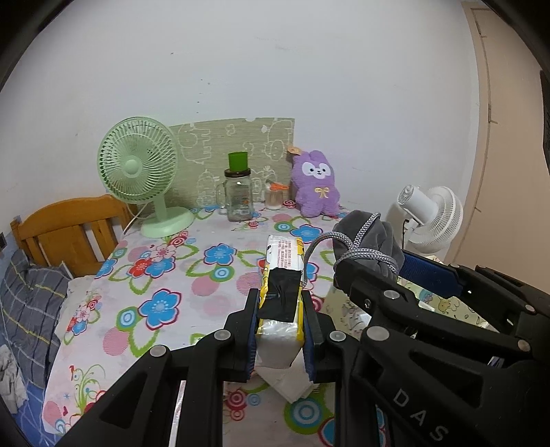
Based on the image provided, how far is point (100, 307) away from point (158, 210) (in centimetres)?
33.3

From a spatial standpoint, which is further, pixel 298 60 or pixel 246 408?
pixel 298 60

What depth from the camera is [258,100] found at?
0.552 meters

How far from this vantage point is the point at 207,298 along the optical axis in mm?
346

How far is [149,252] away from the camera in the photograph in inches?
18.21

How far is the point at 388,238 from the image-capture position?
0.128 m

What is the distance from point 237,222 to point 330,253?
276 mm

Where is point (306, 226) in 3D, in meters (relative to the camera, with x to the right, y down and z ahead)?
(0.080, -0.037, 0.569)

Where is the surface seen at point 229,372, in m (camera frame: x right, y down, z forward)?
(-0.018, 0.049, 0.066)

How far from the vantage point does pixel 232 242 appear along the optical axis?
0.500 meters

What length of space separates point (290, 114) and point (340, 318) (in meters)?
0.616

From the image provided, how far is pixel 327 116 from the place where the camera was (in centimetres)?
61.1

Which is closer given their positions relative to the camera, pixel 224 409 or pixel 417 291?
pixel 224 409

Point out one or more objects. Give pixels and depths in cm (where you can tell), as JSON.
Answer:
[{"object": "flowered table", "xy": [165, 275], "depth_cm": 39.3}, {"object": "wooden headboard", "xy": [65, 227]}]

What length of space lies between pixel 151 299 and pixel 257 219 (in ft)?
1.204

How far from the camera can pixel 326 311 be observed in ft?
0.887

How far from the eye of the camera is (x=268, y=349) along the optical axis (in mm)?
94

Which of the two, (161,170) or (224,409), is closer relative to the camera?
(224,409)
